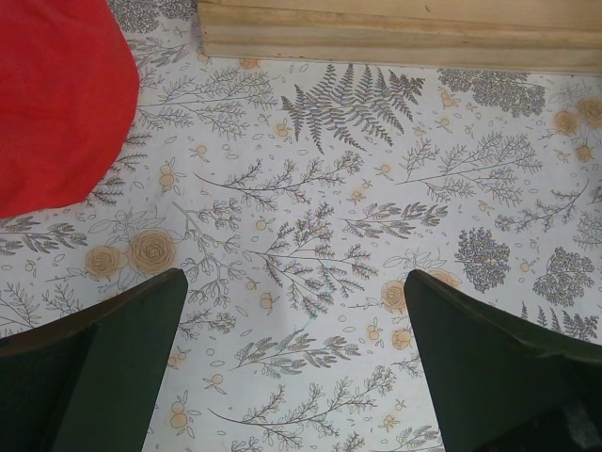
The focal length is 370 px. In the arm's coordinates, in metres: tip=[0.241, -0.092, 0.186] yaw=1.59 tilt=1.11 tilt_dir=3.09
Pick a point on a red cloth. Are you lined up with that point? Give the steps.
Red cloth: at (68, 66)
Spot straight below the gripper: (268, 297)
Error right in the picture ~ -0.174 m
Error up in the picture ~ 0.187 m
Picture right, in the arm's axes = (cos(yaw), sin(yaw)) = (cos(1.59), sin(1.59)) = (-0.019, 1.000)
Picture up, in the arm's axes = (-sin(yaw), cos(yaw)) = (-1.000, -0.019)
Move = error right * picture right + error up * picture up = -0.174 * (-0.019, 1.000) + 0.187 * (-1.000, -0.019) = (-0.184, -0.178) m
New position = tip + move = (0.241, -0.092) + (-0.184, -0.178) = (0.057, -0.270) m
Distance to move = sqrt((-0.184)**2 + (-0.178)**2) = 0.256 m
Lined up (within 0.02 m)? 0.256 >= 0.02, so no
